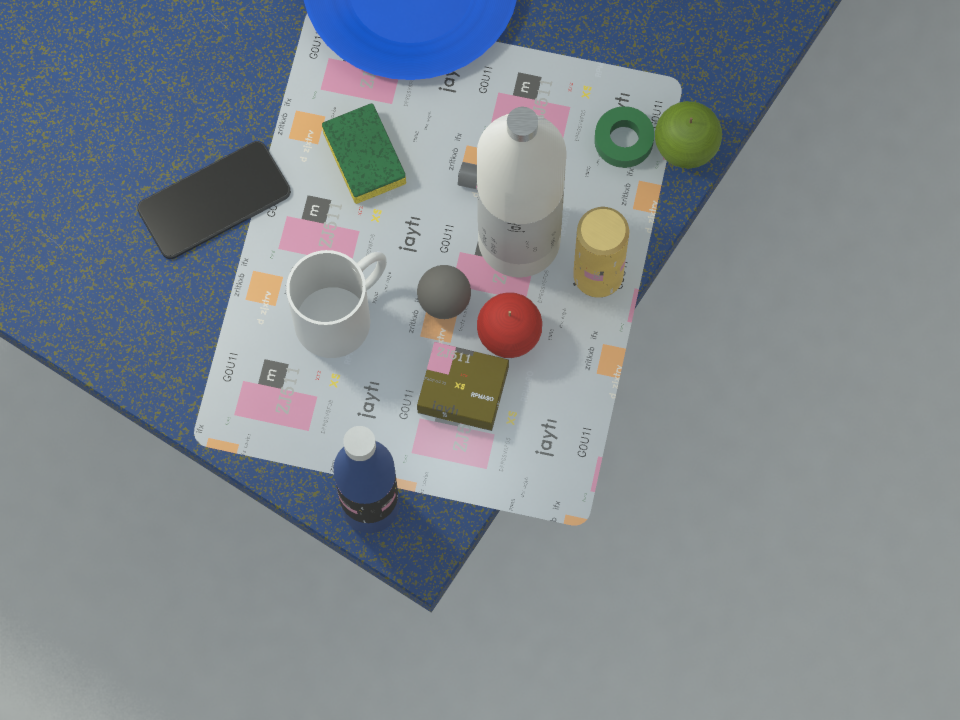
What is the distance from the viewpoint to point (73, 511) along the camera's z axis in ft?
11.223

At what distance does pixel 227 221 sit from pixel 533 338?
357mm

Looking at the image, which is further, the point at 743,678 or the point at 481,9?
the point at 743,678

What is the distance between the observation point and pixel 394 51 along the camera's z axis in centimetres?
280.2

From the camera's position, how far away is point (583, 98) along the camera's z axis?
2.793 m

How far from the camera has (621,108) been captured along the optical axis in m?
2.768

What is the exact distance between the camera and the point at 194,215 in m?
2.743

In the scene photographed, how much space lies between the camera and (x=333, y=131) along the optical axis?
275.5 cm

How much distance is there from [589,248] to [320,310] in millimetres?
308

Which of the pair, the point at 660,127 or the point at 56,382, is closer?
the point at 660,127

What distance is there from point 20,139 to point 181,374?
325 mm

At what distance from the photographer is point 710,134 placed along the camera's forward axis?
2715 millimetres

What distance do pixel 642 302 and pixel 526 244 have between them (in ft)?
2.924

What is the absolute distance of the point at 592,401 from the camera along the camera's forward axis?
2.684 metres

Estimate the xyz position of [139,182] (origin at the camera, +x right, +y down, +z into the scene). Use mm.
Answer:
(-366, -191, 2765)

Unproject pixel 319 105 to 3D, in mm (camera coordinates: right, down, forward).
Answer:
(-174, -276, 2792)
